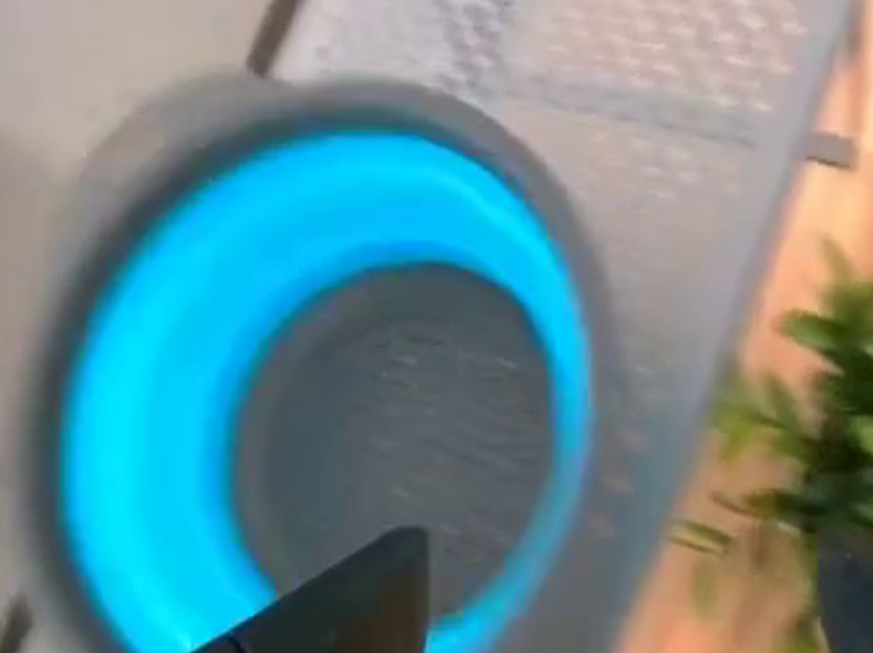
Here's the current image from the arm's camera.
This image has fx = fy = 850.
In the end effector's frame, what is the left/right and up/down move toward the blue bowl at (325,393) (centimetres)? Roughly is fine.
9 cm to the left; 4 cm down
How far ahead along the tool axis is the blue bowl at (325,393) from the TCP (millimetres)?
196 mm
